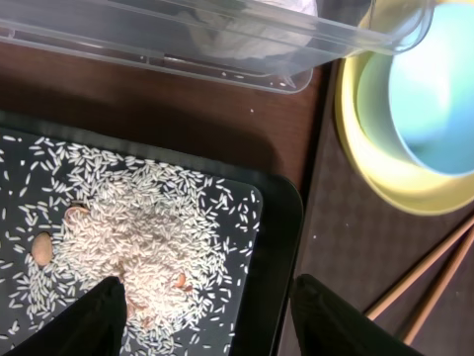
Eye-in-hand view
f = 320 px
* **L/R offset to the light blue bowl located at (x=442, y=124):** 0.205 m to the right
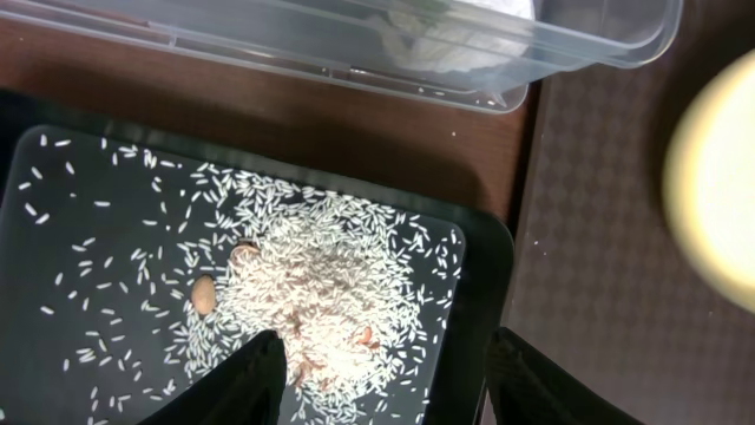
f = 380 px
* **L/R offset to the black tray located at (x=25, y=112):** 0.164 m to the left
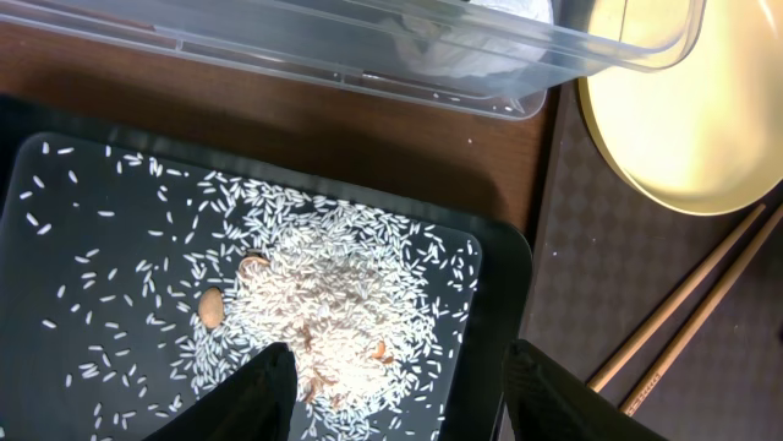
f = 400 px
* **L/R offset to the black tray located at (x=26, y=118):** 0.164 m to the left
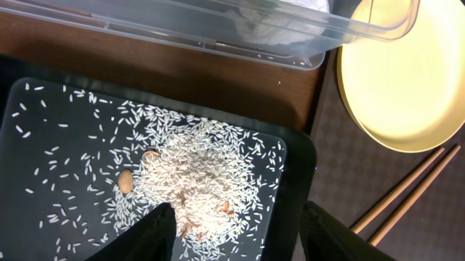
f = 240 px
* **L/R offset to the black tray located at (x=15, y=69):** 0.165 m to the left
